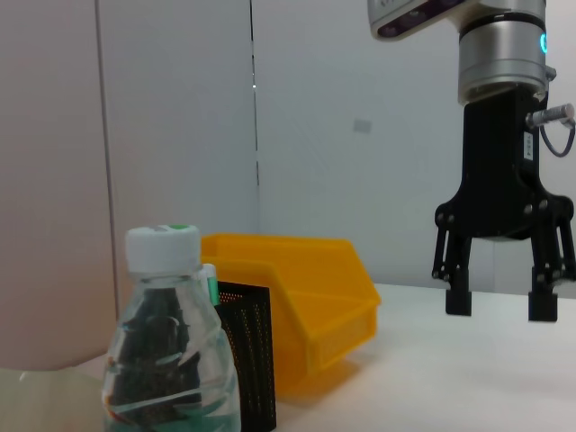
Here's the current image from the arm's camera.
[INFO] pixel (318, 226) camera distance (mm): 952
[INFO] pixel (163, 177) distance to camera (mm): 720
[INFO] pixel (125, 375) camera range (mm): 227
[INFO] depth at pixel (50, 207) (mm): 553
